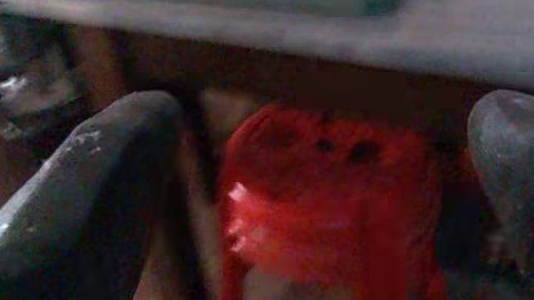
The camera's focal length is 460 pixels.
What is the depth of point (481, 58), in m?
0.30
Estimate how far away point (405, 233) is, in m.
0.54
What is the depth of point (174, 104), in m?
0.10
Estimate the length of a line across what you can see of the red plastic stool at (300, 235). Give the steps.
Actual size ≈ 28.0 cm
Edge pixels: (223, 235), (432, 235)
Apparent size = 432 − 223 = 209 px
